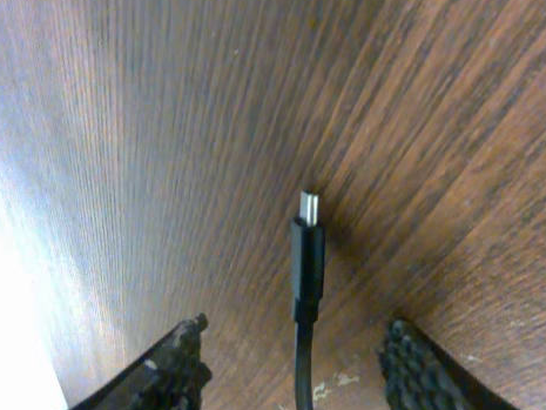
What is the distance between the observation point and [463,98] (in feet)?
0.22

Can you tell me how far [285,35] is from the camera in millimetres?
82

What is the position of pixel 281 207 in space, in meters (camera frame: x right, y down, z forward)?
(0.002, 0.001, 0.110)

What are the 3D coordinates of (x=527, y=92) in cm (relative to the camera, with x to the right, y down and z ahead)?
(4.2, -1.9, 6.0)

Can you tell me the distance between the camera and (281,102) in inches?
3.62

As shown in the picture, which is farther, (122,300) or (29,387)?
(29,387)

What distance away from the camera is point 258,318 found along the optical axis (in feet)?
0.49

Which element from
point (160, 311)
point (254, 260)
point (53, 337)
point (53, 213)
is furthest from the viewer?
point (53, 337)

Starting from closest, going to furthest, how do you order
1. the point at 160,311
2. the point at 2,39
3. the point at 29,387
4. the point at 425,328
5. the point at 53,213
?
the point at 425,328
the point at 2,39
the point at 160,311
the point at 53,213
the point at 29,387

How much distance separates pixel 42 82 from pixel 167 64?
8.1cm

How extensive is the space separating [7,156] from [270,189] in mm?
194

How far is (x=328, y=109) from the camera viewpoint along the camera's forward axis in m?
0.09

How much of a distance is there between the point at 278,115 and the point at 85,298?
250 mm

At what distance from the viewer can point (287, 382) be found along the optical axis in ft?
0.53

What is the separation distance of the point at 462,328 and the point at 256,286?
2.77 inches

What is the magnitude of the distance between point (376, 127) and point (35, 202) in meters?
0.23

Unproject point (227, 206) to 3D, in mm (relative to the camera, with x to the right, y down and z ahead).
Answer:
(-15, 0, 126)

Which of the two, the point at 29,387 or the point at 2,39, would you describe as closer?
the point at 2,39

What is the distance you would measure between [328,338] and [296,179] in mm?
59

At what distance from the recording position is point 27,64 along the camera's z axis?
0.16 m

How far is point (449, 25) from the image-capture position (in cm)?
6.2

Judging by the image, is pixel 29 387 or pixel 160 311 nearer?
pixel 160 311

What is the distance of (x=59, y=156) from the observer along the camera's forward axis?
0.18 metres
